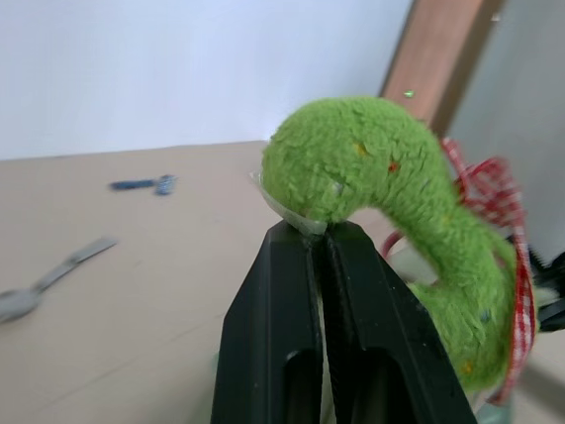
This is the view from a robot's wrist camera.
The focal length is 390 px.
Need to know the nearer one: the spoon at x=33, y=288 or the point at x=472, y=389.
the point at x=472, y=389

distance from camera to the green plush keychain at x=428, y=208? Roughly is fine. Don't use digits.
eleven centimetres

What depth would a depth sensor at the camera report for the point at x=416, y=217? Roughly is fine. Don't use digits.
eleven centimetres

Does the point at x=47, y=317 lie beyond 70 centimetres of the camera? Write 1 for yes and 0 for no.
0

